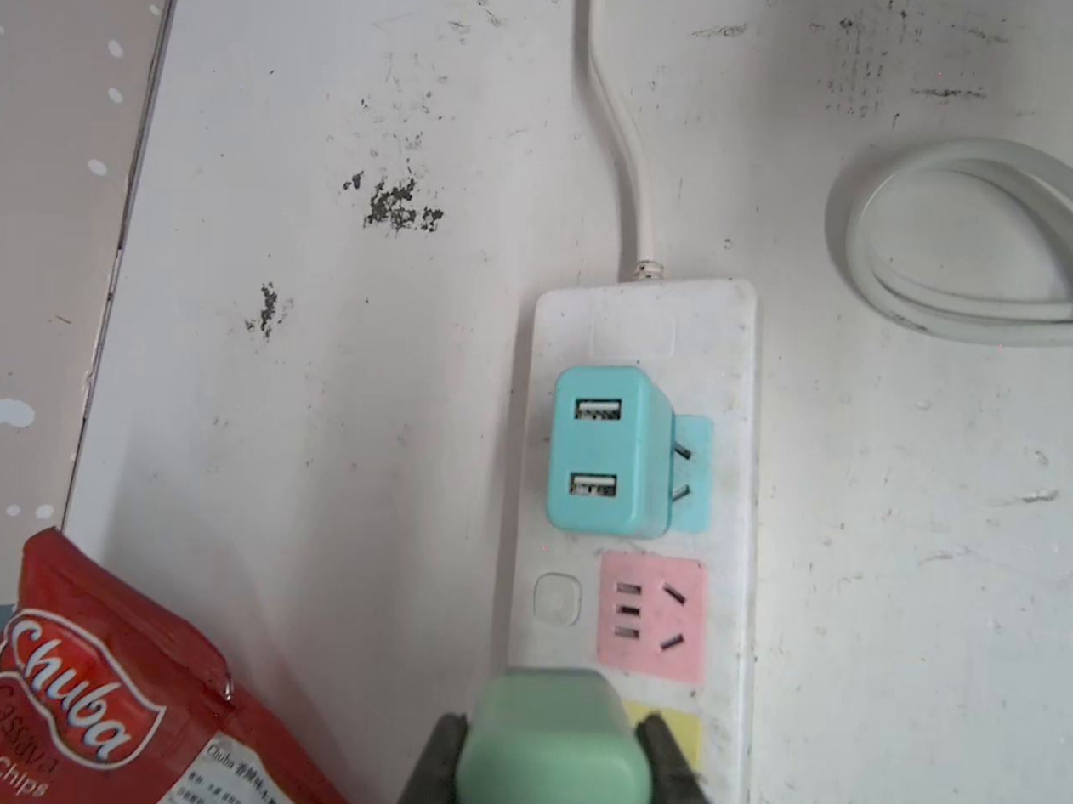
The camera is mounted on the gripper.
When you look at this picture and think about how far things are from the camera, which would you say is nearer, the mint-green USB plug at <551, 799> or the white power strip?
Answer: mint-green USB plug
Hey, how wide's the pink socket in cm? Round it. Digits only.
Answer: 3
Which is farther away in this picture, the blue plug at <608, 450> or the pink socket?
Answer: pink socket
